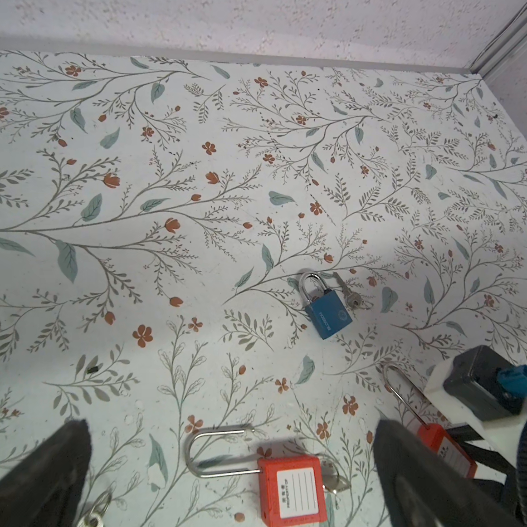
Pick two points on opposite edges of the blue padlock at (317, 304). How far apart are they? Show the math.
Actual size ≈ 3.6 cm
Endpoints: (306, 311), (336, 293)
Size in the image = √((336 - 306)² + (311 - 293)²) = 35 px
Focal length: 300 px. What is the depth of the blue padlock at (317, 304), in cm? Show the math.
Distance = focal length · actual size / size in the image = 300 · 3.6 / 35 = 30.9 cm
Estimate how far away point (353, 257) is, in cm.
35.1
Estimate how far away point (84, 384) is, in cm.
23.6
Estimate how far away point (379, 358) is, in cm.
30.9
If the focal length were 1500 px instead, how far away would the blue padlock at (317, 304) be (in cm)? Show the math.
Distance = focal length · actual size / size in the image = 1500 · 3.6 / 35 = 154.3 cm
